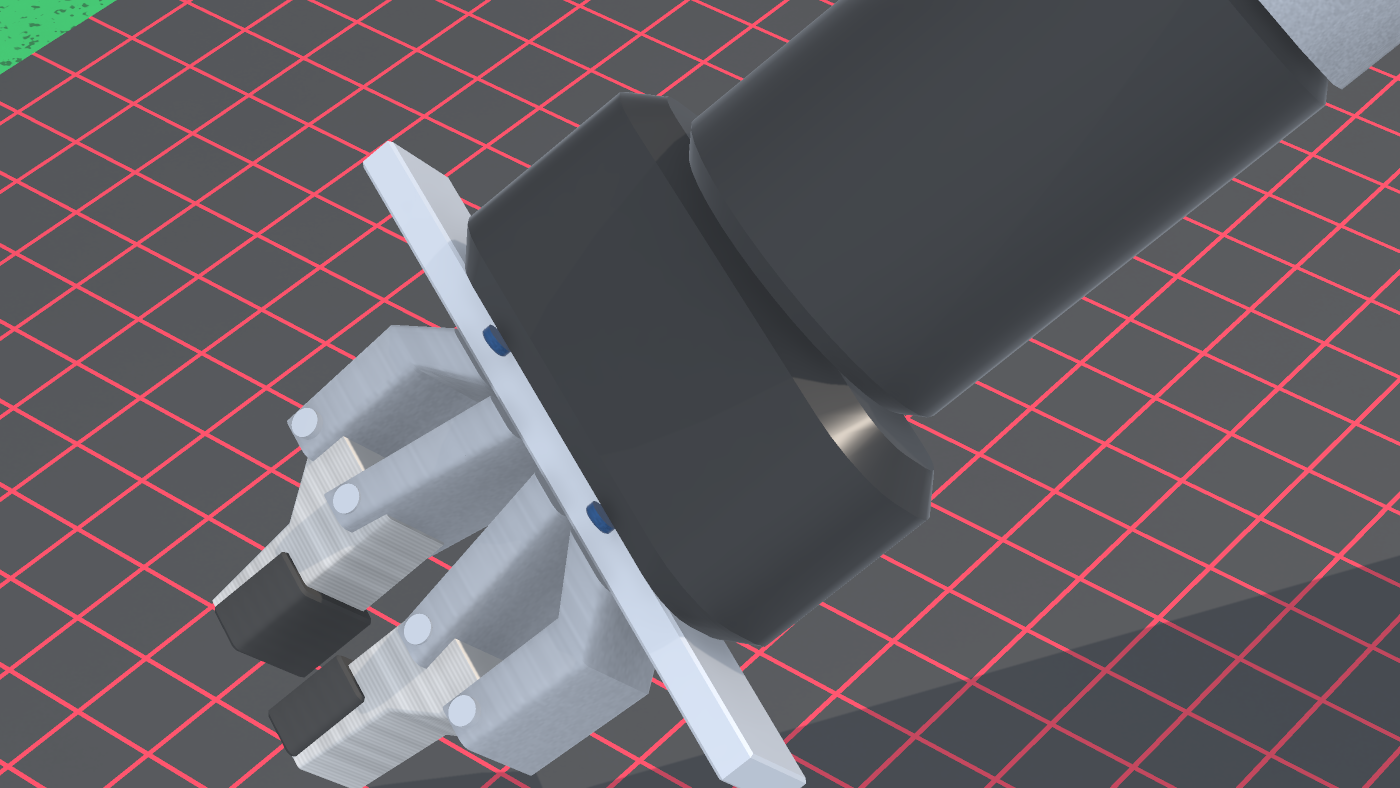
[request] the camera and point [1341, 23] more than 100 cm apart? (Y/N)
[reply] N
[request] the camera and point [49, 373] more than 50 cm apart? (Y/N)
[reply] Y
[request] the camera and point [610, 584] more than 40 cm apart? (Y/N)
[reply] Y
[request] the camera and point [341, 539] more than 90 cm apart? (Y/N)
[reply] N
